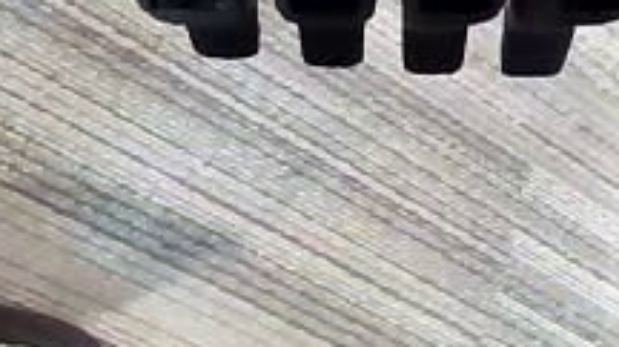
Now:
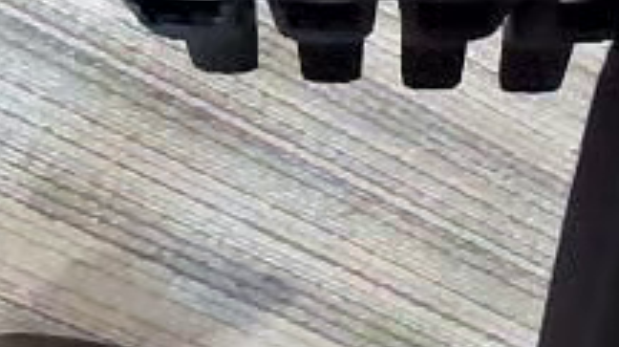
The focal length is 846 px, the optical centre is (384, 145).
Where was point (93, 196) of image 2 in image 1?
[3, 140]
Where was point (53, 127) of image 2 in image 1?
out of view
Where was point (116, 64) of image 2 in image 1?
out of view
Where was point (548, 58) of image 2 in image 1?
on the gripper
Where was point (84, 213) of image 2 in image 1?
out of view
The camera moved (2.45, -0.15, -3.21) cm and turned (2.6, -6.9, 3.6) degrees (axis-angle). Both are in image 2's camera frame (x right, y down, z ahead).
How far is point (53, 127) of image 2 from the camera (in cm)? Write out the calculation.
Match in image 1: out of view, so can't triangulate
Depth ~ 42.6 cm
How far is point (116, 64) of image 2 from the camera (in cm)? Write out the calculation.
Match in image 1: out of view, so can't triangulate
Depth ~ 44.3 cm
